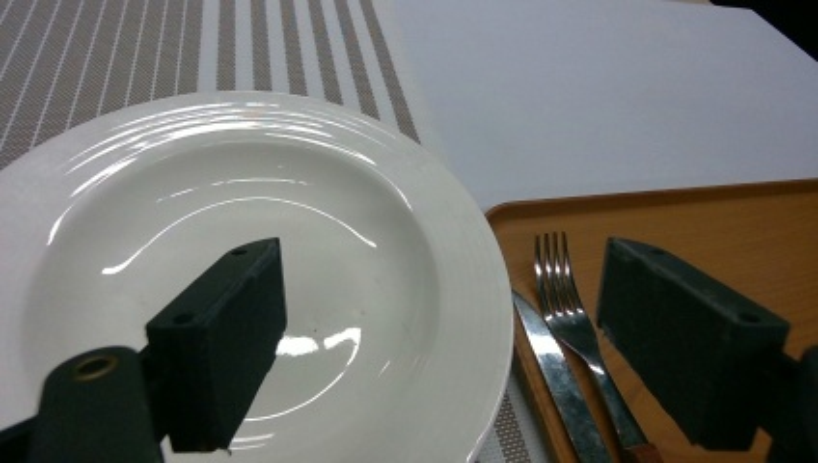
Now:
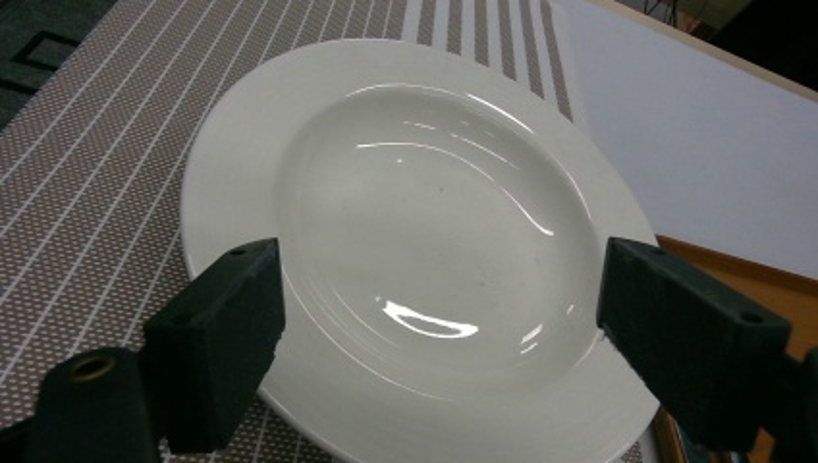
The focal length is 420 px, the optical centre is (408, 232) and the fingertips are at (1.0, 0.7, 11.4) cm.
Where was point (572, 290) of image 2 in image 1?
[415, 302]
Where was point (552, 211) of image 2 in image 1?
[376, 219]
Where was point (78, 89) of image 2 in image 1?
out of view
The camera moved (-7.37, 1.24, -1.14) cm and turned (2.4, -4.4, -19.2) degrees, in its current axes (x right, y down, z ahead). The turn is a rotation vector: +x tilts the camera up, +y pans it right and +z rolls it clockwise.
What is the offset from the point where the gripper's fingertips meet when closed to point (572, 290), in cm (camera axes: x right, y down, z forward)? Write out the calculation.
Same point in image 1: (415, 302)
Lens distortion: small
Corrected for the turn = (415, 302) rotated by (-2.4, 4.4, 19.2) degrees = (420, 324)
Parallax in x = 420 - 572 = -152 px
Pixels from centre = 420 - 408 = 12 px
Depth = (focal length * move right - pixels from centre * move ahead) / parallax = (420 * (-7.37) - 12 * (-1.14)) / (-152) = (-3095.4 - (-13.68)) / (-152) = -3081.72 / (-152) = 20.3 cm
Right of the camera = (x - centre x) * depth / focal length = (572 - 408) * 20.3 / 420 = 7.9 cm
Down from the camera = (y - centre y) * depth / focal length = (290 - 232) * 20.3 / 420 = 2.8 cm
From the fingertips = (right, down, depth) - fingertips = (7.9, 2.8, 20.3) - (1.0, 0.7, 11.4) = (6.9, 2.1, 8.9) cm
Between the fingers? no
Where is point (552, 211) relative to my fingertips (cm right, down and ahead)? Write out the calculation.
Same point in image 1: (376, 219)
Lens distortion: small
Corrected for the turn = (376, 219) rotated by (-2.4, 4.4, 19.2) degrees = (411, 232)
Parallax in x = 411 - 552 = -141 px
Pixels from centre = 411 - 408 = 3 px
Depth = (focal length * move right - pixels from centre * move ahead) / parallax = (420 * (-7.37) - 3 * (-1.14)) / (-141) = (-3095.4 - (-3.42)) / (-141) = -3091.98 / (-141) = 21.9 cm
Right of the camera = (x - centre x) * depth / focal length = (552 - 408) * 21.9 / 420 = 7.5 cm
Down from the camera = (y - centre y) * depth / focal length = (211 - 232) * 21.9 / 420 = -1.1 cm
From the fingertips = (right, down, depth) - fingertips = (7.5, -1.1, 21.9) - (1.0, 0.7, 11.4) = (6.5, -1.8, 10.5) cm
Between the fingers? no
